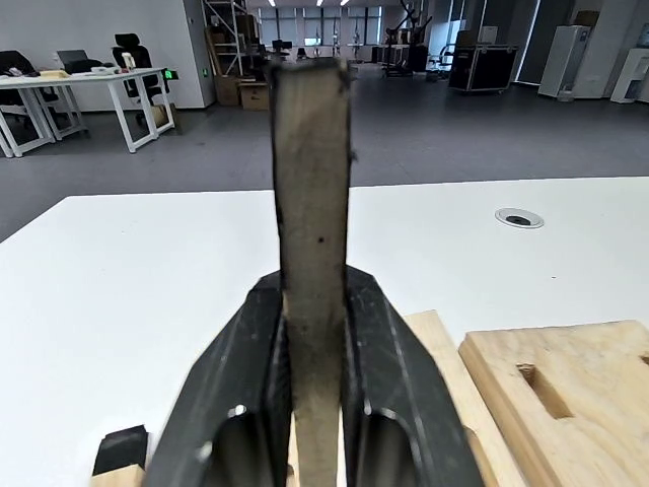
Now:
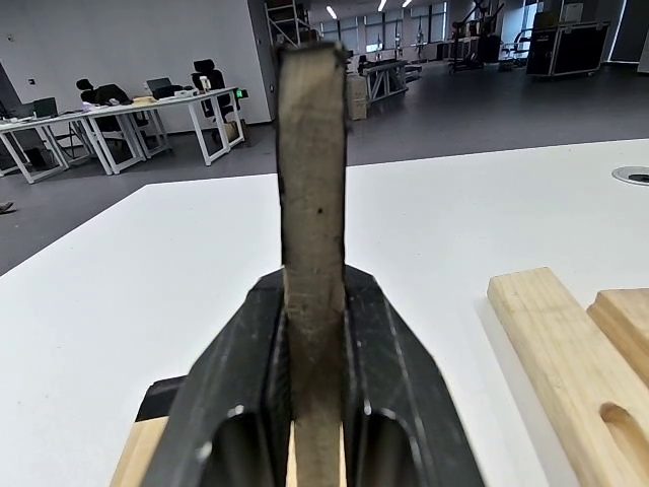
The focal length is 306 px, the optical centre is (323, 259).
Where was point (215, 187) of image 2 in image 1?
[148, 204]
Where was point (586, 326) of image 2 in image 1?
[455, 362]
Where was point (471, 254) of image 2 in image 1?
[386, 289]
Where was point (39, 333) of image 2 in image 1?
out of view
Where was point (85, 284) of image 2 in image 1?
[9, 321]
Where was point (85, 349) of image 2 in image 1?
[21, 397]
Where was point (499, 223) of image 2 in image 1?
[409, 260]
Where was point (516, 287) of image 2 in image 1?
[412, 329]
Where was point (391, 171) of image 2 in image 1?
hidden
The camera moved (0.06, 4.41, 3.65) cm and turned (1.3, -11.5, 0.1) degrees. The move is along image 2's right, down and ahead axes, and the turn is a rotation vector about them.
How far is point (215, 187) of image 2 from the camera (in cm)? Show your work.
Same point in image 1: (148, 204)
Lens distortion: small
Without the rotation = (148, 204) rotated by (-1.3, 11.5, -0.1) degrees = (222, 216)
Shift in y = 216 − 187 = 29 px
Pixels from centre = 216 − 259 = -43 px
Depth = (focal length × move down − pixels from centre × move ahead) ÷ shift = (306 × 4.41 − (-43) × 3.65) ÷ 29 = (1349.46 − (-156.95)) ÷ 29 = 1506.41 ÷ 29 = 51.9 cm
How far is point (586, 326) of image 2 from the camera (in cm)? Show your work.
Same point in image 1: (455, 362)
Lens distortion: small
Without the rotation = (455, 362) rotated by (-1.3, 11.5, -0.1) degrees = (538, 382)
Shift in y = 382 − 326 = 56 px
Pixels from centre = 382 − 259 = 123 px
Depth = (focal length × move down − pixels from centre × move ahead) ÷ shift = (306 × 4.41 − 123 × 3.65) ÷ 56 = (1349.46 − 448.95) ÷ 56 = 900.51 ÷ 56 = 16.1 cm
